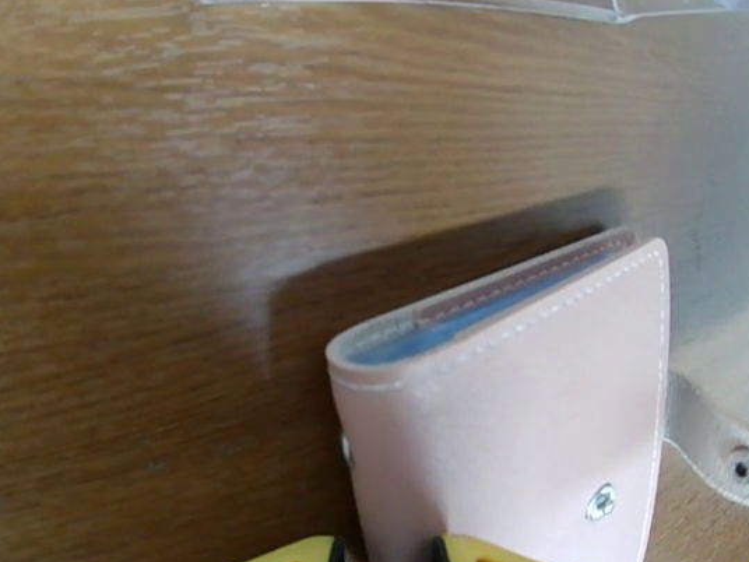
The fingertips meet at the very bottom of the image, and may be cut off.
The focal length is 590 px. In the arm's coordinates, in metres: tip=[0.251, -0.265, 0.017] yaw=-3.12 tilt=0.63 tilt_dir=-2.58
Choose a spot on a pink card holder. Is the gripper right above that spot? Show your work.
Pink card holder: pixel (499, 404)
Where the gripper would land: (410, 548)
Error right in the image ≈ 0.012 m
Error up in the image ≈ 0.026 m
Image right, in the arm's axes = (cos(yaw), sin(yaw)) = (cos(-3.12), sin(-3.12)) = (-1.000, -0.022)
Image up, in the arm's axes = (-sin(yaw), cos(yaw)) = (0.022, -1.000)
Move = error right × image right + error up × image up = 0.012 × (-1.000, -0.022) + 0.026 × (0.022, -1.000) = (-0.011, -0.026) m
Target = tip + move = (0.251, -0.265) + (-0.011, -0.026) = (0.240, -0.291) m
Distance to move = √((-0.011)² + (-0.026)²) = 0.028 m
Lined up (within 0.02 m)? 0.028 ≥ 0.02, so no
